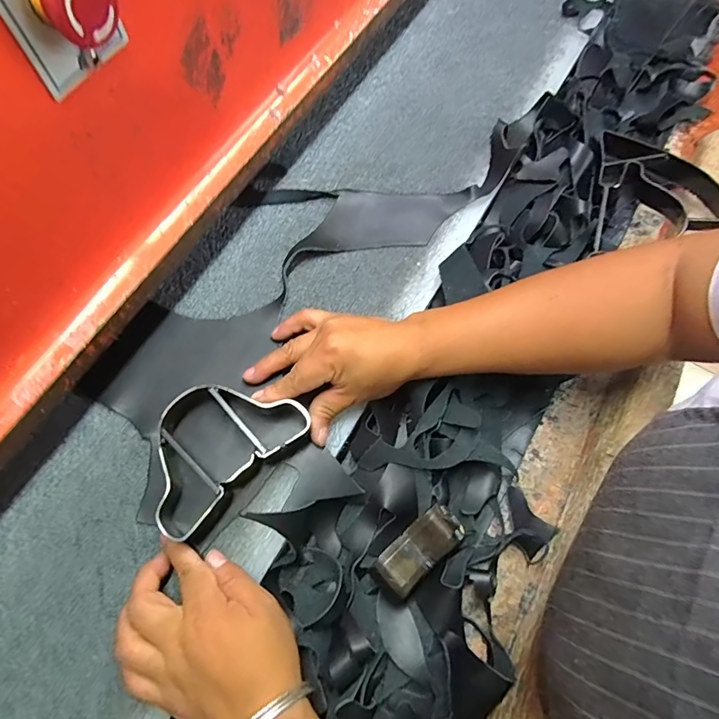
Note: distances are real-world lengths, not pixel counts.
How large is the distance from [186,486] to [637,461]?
1.041 ft

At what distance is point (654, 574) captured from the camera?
7.94 inches

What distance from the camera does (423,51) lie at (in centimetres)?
55.6

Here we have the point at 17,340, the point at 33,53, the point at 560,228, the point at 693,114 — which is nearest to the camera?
the point at 33,53

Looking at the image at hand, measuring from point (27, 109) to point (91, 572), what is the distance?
0.314m

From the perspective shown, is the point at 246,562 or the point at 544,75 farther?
the point at 544,75

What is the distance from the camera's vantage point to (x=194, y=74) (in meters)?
0.322

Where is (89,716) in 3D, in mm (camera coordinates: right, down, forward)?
(-185, 244, 298)

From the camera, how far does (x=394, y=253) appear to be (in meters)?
0.452

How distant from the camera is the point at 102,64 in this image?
0.823ft

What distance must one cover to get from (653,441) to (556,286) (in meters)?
0.149

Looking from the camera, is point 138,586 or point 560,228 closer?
point 138,586

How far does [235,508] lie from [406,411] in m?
0.168

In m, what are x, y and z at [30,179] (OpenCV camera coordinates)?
(-0.195, -0.107, 0.256)

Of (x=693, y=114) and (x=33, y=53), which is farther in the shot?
(x=693, y=114)

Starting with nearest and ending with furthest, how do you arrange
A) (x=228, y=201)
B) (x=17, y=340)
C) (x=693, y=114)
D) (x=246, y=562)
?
(x=17, y=340) < (x=246, y=562) < (x=228, y=201) < (x=693, y=114)

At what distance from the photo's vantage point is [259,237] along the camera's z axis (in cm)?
44.9

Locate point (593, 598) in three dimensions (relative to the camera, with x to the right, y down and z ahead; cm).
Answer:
(11.8, 12.1, 22.6)

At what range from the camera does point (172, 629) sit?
291mm

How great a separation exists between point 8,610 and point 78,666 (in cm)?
6.7

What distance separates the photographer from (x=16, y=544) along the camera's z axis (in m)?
0.334

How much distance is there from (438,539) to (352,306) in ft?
0.717

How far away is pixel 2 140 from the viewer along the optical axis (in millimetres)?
231
